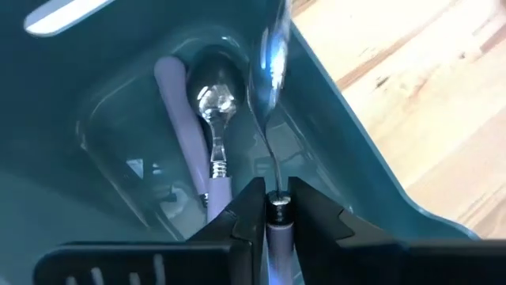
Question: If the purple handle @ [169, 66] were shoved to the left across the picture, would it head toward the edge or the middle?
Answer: the edge

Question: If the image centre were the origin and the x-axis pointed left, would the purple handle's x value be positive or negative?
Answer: positive

